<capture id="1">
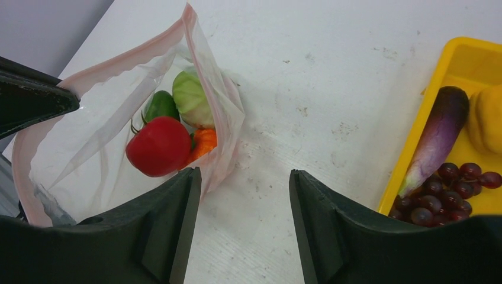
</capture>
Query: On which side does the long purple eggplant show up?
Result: right
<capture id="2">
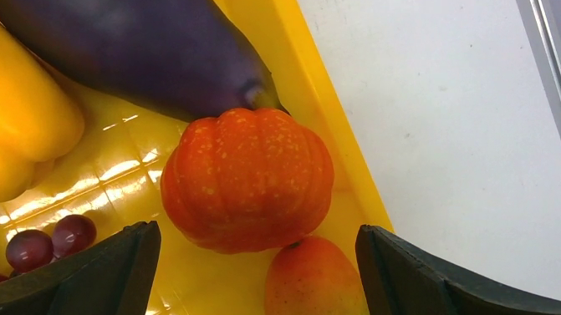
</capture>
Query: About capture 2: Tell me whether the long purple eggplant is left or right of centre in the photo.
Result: left
